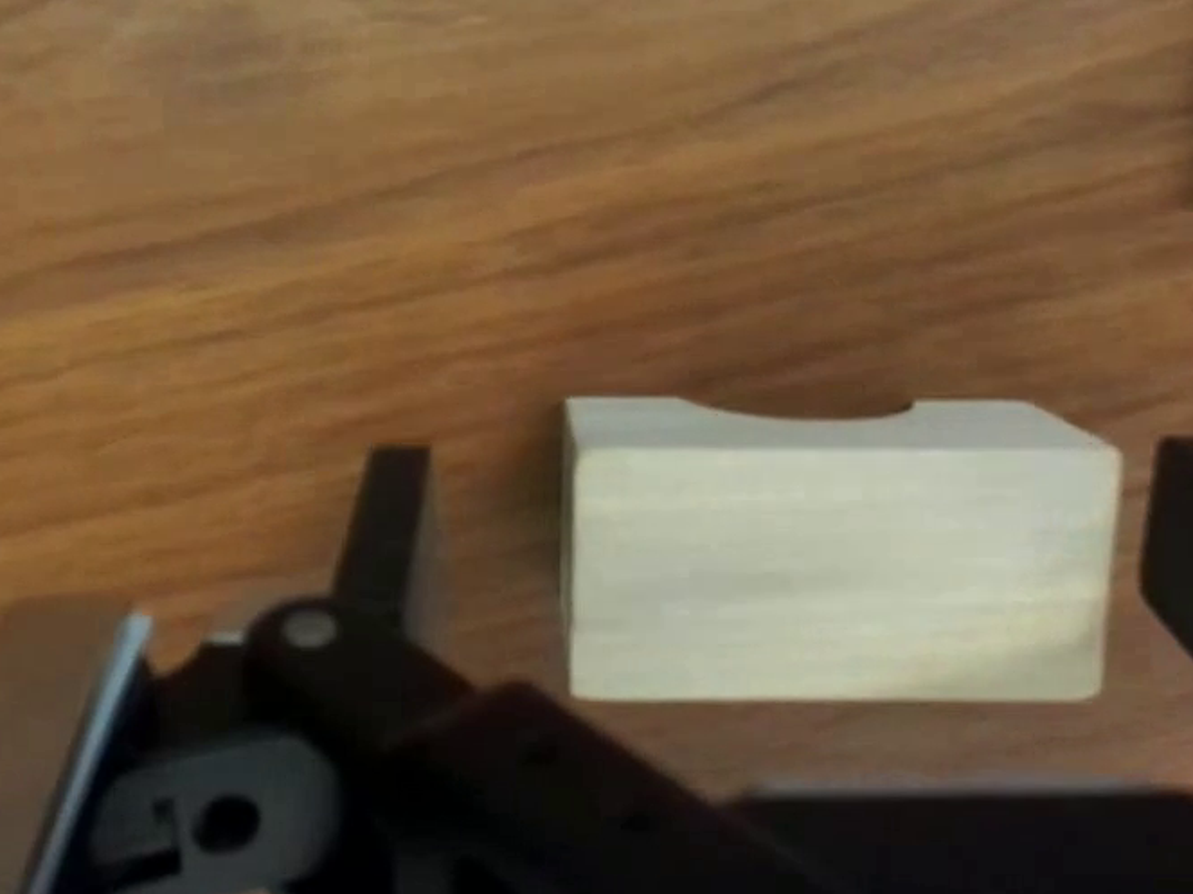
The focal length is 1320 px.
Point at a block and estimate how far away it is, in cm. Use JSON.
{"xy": [837, 576], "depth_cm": 15.4}
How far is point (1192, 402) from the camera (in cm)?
18.5
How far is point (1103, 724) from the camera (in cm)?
19.3
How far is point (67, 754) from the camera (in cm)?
9.6
